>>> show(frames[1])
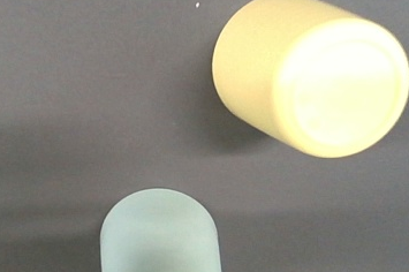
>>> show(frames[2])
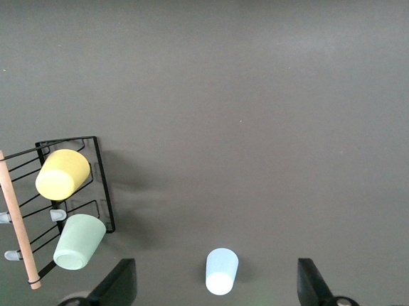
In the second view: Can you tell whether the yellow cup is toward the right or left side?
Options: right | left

left

